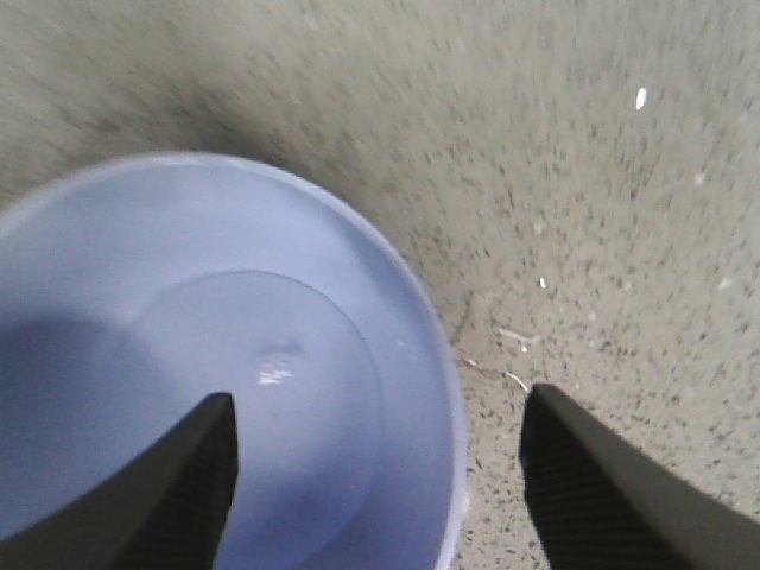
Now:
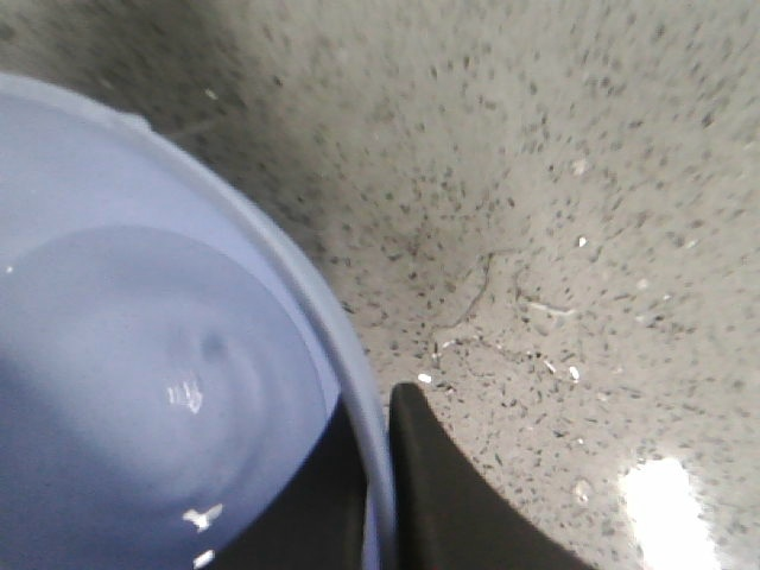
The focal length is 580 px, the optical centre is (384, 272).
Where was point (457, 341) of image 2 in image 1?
hidden
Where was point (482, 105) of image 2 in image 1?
[464, 182]
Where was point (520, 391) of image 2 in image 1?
[496, 403]
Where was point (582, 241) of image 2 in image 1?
[542, 281]
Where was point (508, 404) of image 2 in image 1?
[486, 414]
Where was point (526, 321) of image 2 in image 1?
[500, 345]
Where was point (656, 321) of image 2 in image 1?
[604, 346]
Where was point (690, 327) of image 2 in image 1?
[632, 351]
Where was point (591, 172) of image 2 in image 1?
[548, 231]
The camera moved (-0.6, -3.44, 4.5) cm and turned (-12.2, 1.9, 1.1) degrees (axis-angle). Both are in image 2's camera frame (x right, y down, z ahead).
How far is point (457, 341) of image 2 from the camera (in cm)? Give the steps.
In image 1: hidden, so can't triangulate
Depth: about 17.4 cm
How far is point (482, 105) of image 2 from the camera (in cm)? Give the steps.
In image 1: (464, 182)
Lens distortion: small
Without the rotation = (464, 182) rotated by (12.2, -1.9, -1.1) degrees = (445, 48)
Shift in y = 48 - 105 = -57 px
Pixels from centre = 48 - 272 = -224 px
Depth = (focal length * move down - pixels from centre * move ahead) / shift = (580 * (-3.44) - (-224) * 4.5) / (-57) = (-1995.2 - (-1008)) / (-57) = -987.2 / (-57) = 17.3 cm
